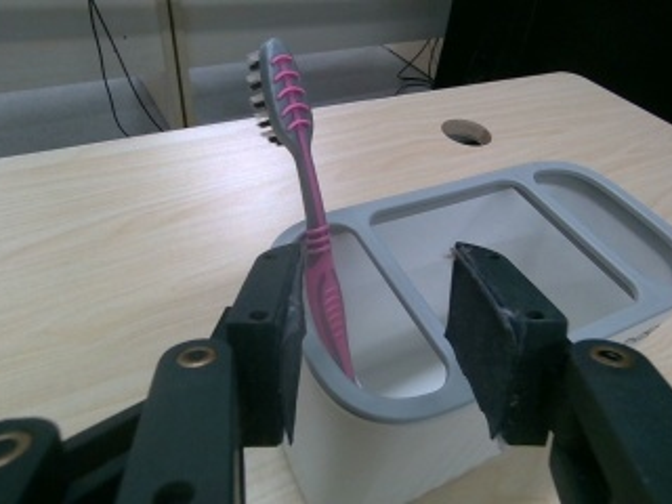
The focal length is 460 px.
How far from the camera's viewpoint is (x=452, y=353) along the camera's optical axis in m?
0.104

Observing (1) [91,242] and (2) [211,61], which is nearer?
(1) [91,242]

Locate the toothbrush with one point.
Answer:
(309, 200)

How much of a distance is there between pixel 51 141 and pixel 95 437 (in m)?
1.602

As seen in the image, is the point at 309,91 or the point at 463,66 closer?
the point at 463,66

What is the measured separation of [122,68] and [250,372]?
1422 millimetres

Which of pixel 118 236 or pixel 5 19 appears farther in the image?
pixel 5 19

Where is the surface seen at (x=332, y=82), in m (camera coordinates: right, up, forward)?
(-0.013, 0.678, 1.825)

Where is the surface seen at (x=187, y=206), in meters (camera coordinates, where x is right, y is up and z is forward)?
(-0.105, 0.032, 0.323)

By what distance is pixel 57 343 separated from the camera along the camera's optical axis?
0.237m

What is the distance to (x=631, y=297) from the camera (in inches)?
5.92

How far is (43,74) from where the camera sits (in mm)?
1174

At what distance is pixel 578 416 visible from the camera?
2.56 inches

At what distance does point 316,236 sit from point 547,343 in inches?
2.96

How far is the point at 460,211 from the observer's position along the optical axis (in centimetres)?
18.7

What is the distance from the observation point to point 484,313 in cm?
8.3

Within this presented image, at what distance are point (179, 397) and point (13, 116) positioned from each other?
175.6 centimetres

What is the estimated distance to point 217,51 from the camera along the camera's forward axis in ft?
4.528
